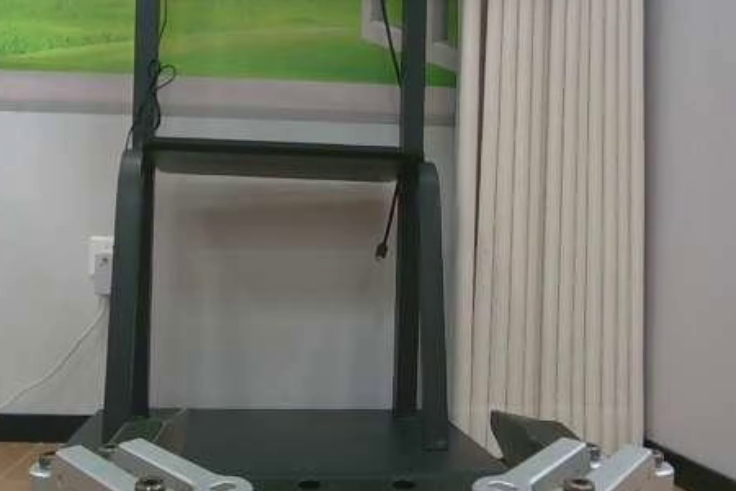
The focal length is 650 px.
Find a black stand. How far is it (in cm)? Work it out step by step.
Pixel: (198, 156)
Endpoints: (121, 164), (430, 164)
Size in the image = 430 - 121 = 309 px
True size: about 54.4 cm
Depth = focal length * true size / size in the image = 650 * 54.4 / 309 = 114.4 cm
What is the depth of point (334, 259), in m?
1.380
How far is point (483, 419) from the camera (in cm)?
124.5
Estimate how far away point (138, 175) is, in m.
1.100
